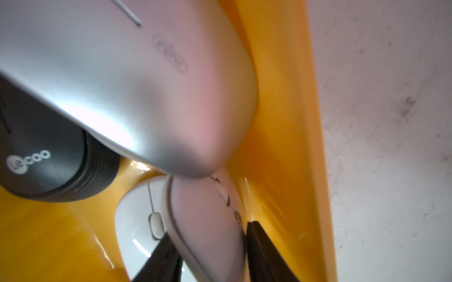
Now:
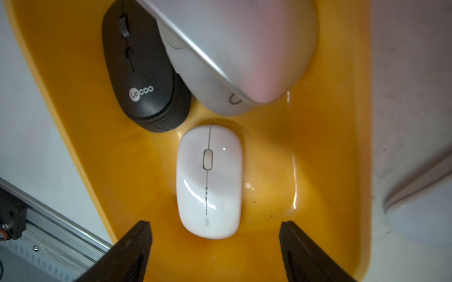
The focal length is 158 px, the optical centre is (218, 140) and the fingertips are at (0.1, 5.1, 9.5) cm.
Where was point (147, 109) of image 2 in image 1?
[47, 181]
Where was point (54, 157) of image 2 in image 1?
out of view
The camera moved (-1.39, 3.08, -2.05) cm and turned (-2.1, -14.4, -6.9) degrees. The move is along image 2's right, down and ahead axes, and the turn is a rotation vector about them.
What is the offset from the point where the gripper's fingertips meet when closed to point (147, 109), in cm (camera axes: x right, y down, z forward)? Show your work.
In image 1: (47, 181)
Lens distortion: small, but non-square pixels can throw off triangulation
Depth ≈ 12.7 cm
Right of the camera ≈ -5.7 cm
Down from the camera ≈ -2.3 cm
From the fingertips = (right, down, depth) − fingertips = (-5.7, -2.3, 12.7) − (0.1, 5.1, 9.5) = (-5.8, -7.4, 3.2) cm
Between the fingers? no
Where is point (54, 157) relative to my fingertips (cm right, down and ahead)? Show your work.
In image 1: out of view, so can't triangulate
Depth ≈ 20.6 cm
Right of the camera = (x − centre x) × depth / focal length = (54 − 218) × 20.6 / 158 = -21.4 cm
Down from the camera = (y − centre y) × depth / focal length = (157 − 140) × 20.6 / 158 = 2.2 cm
From the fingertips = (right, down, depth) − fingertips = (-21.4, 2.2, 20.6) − (0.1, 5.1, 9.5) = (-21.5, -2.9, 11.1) cm
Between the fingers? no
